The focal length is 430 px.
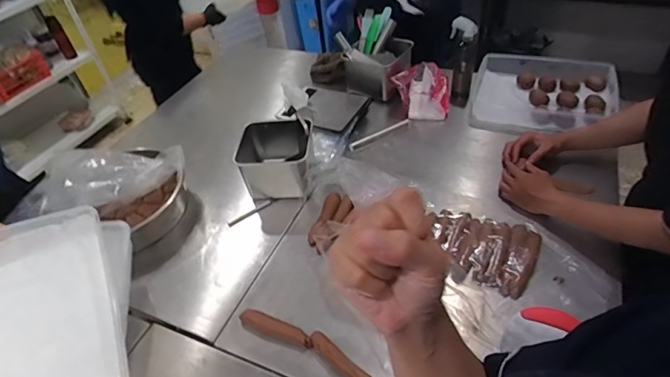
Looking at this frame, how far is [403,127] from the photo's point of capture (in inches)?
48.38

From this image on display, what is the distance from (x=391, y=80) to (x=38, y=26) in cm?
217.2

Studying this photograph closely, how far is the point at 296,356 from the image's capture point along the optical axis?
0.77 m

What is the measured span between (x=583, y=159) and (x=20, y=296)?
125.2cm

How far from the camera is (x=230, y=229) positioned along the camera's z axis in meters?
1.00

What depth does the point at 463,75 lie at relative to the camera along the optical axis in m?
1.28

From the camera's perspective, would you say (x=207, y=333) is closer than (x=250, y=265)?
Yes

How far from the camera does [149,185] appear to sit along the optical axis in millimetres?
1019

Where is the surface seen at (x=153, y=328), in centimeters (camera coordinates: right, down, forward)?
(-35.0, 26.9, 83.3)

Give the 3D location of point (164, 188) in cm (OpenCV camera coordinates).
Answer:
(-42.3, -0.1, 107.3)

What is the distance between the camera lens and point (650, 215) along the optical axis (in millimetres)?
771

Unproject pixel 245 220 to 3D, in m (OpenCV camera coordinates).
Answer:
(-0.212, 0.077, 1.026)

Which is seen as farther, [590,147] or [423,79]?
[423,79]

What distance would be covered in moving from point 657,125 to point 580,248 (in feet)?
1.23

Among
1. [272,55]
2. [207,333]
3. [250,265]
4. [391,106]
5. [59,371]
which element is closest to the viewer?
[59,371]

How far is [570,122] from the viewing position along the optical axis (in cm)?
110.8

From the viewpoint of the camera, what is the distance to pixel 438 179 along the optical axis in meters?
1.07

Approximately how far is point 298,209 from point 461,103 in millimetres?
658

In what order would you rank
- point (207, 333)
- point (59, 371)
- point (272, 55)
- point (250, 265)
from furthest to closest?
point (272, 55) > point (250, 265) > point (207, 333) > point (59, 371)

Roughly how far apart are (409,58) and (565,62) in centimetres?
46.3

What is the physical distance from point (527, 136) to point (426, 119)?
0.28 metres

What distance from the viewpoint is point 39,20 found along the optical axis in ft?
7.72

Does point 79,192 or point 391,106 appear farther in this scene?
point 391,106
